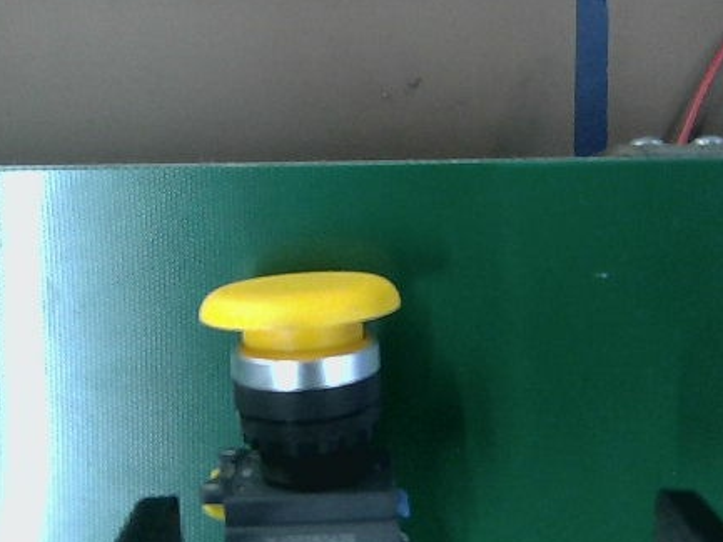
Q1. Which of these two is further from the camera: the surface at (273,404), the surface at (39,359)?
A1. the surface at (39,359)

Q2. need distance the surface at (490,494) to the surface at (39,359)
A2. 0.107 m

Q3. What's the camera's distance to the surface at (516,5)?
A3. 0.241 m

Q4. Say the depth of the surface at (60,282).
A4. 0.177 m

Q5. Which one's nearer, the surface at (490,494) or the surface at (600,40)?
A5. the surface at (490,494)

